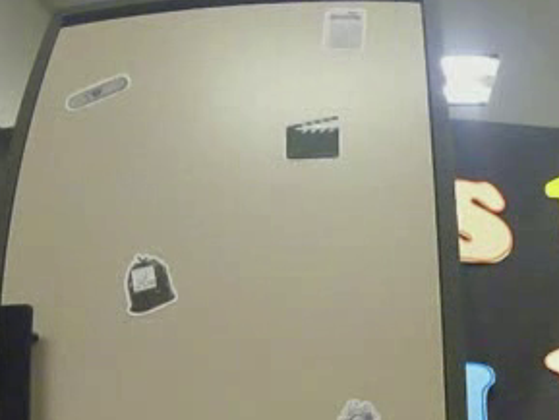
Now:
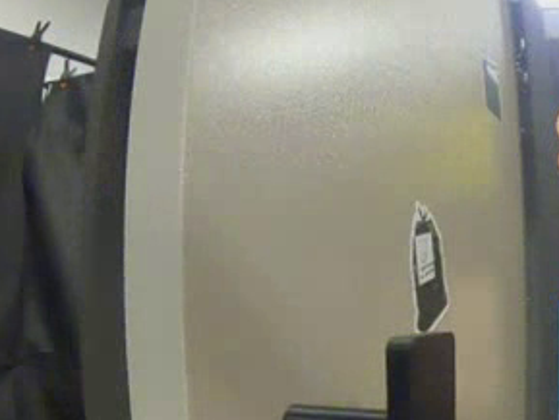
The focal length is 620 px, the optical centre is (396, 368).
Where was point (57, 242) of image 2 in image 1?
out of view
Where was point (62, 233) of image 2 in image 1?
out of view
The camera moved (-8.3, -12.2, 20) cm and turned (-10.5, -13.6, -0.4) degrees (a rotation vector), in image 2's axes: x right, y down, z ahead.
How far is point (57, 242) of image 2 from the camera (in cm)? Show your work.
In image 1: out of view, so can't triangulate
Depth ≈ 105.5 cm
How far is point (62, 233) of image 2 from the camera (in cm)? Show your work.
In image 1: out of view, so can't triangulate
Depth ≈ 105.7 cm
